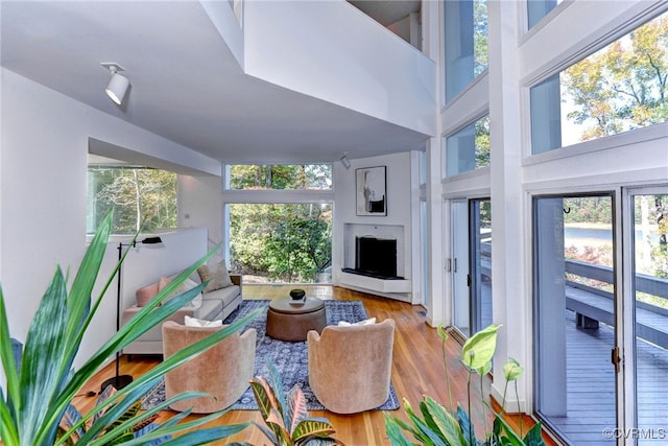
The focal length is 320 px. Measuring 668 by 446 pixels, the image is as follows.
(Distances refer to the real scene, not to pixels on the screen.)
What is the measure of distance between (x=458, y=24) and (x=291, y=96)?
8.47ft

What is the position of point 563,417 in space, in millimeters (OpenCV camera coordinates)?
(1705, 1445, 2381)

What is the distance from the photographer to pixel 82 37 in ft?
6.13

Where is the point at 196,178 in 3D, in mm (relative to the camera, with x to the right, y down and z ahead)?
(-3005, -983, 7004)

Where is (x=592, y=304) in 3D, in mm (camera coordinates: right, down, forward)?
(1716, 541, 2125)

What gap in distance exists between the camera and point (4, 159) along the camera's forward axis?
92.3 inches

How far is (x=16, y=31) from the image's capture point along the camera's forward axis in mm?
1816

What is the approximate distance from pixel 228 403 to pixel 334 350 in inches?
40.6

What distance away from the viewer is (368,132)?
4402mm

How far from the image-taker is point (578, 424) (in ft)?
7.37

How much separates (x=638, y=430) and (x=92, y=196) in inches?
281

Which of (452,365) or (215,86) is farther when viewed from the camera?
(452,365)

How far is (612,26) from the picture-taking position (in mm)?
1845

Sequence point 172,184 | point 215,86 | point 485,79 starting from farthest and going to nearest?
point 172,184
point 485,79
point 215,86

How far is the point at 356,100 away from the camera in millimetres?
3430

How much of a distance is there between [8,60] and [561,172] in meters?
3.87

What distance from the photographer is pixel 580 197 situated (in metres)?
2.17

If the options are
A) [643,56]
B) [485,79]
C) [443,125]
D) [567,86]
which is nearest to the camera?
[643,56]

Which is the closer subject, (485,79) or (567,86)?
(567,86)

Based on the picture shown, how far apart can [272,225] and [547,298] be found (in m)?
5.70

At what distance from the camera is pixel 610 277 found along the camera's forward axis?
1958 mm

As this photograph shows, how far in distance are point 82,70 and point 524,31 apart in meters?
3.45
